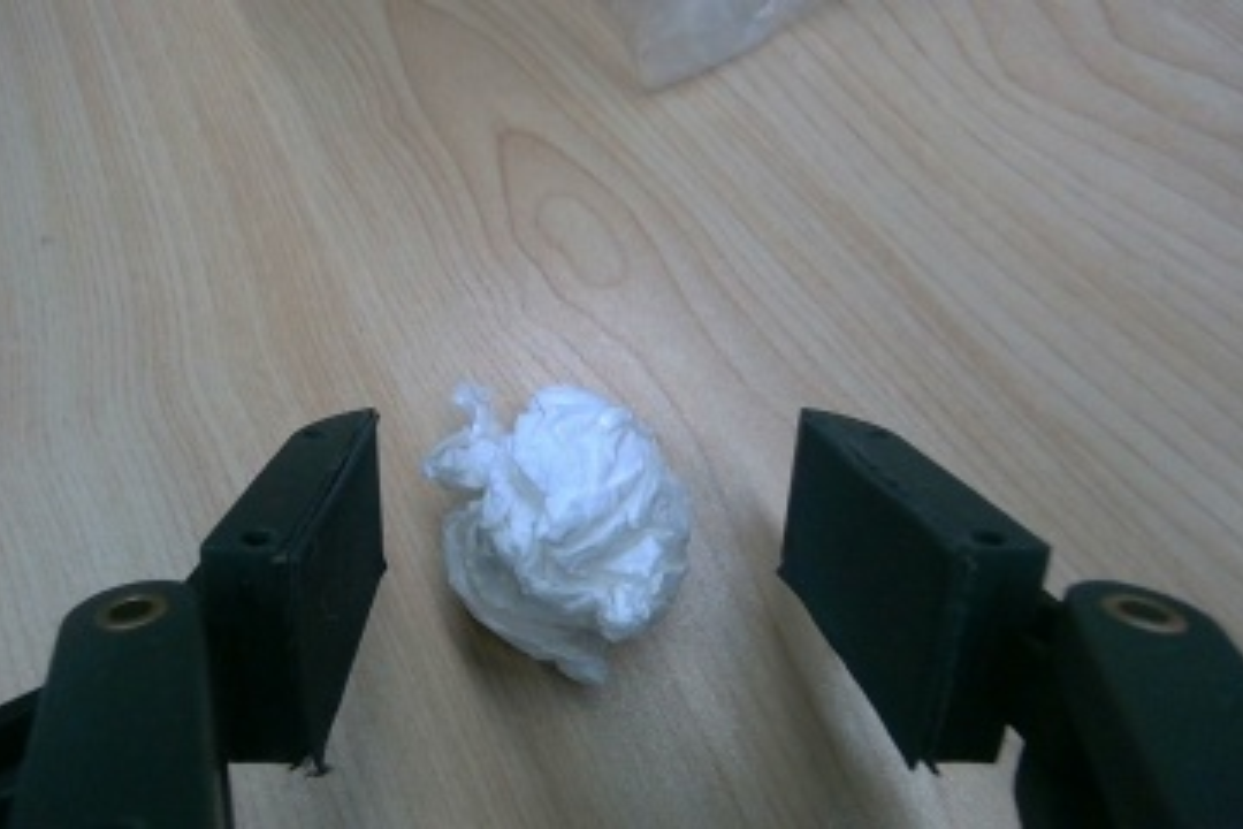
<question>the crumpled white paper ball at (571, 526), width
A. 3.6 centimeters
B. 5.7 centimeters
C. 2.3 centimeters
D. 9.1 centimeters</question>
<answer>A.</answer>
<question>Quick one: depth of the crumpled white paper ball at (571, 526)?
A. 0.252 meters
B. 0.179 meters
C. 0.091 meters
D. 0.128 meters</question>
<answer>C.</answer>
